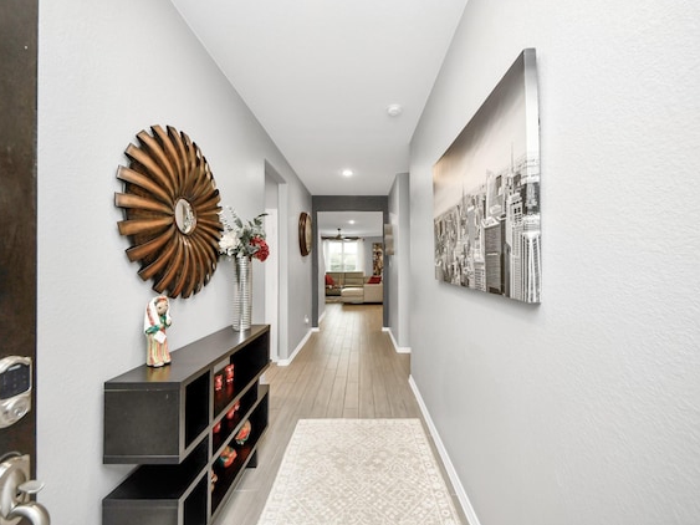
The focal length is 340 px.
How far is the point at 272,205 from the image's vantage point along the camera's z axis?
4.47m

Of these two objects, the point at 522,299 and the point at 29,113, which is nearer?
the point at 29,113

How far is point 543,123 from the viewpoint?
0.98 m

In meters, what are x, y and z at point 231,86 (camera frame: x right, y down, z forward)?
(-0.85, -1.28, 2.53)

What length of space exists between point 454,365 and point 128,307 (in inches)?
64.7

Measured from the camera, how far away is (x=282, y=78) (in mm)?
2454

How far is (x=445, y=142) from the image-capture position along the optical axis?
2.16 meters

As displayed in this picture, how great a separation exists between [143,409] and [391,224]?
16.5 feet

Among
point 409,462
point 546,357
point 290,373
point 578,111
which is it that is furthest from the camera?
point 290,373

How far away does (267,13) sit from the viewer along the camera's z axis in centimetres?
181

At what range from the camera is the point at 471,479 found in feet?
5.47

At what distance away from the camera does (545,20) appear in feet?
3.23

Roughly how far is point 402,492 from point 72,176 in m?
2.11

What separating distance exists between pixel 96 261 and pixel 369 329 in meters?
5.91

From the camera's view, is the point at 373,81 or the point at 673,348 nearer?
the point at 673,348

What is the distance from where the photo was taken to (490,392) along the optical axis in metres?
1.42

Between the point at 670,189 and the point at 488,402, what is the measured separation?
113 cm

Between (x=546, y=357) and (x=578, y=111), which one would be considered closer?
(x=578, y=111)

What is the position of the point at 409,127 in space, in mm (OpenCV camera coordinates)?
(579, -1295, 3276)

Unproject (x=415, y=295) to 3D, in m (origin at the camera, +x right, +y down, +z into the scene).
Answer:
(0.66, 0.32, 3.36)

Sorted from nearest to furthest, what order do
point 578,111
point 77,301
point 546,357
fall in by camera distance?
point 578,111
point 546,357
point 77,301

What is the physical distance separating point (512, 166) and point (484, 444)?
3.90 feet

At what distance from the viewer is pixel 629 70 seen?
2.19 feet
